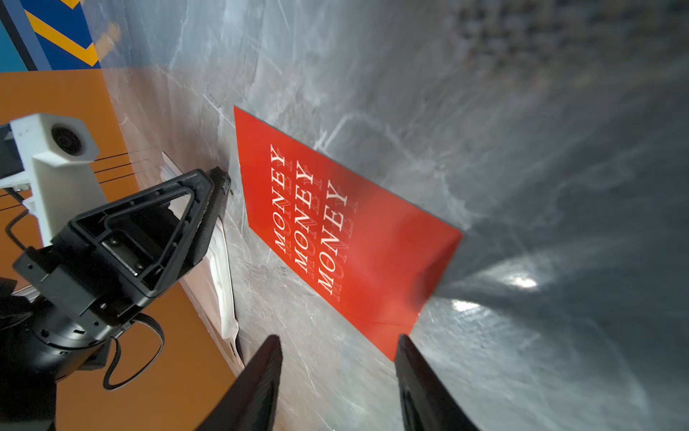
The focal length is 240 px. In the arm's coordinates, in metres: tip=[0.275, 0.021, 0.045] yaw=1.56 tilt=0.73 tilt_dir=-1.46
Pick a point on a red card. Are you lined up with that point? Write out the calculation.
Red card: at (369, 249)
Spot straight below the gripper: (388, 290)
Error right in the image ≈ -0.013 m
Error up in the image ≈ 0.018 m
Image right, in the arm's axes = (cos(yaw), sin(yaw)) = (cos(1.56), sin(1.56)) = (0.011, 1.000)
Image up, in the arm's axes = (-sin(yaw), cos(yaw)) = (-1.000, 0.011)
Move = error right × image right + error up × image up = -0.013 × (0.011, 1.000) + 0.018 × (-1.000, 0.011) = (-0.018, -0.013) m
Target = tip + move = (0.275, 0.021) + (-0.018, -0.013) = (0.257, 0.008) m
Distance to move = √((-0.018)² + (-0.013)²) = 0.022 m
Lined up (within 0.02 m)? 0.022 ≥ 0.02, so no
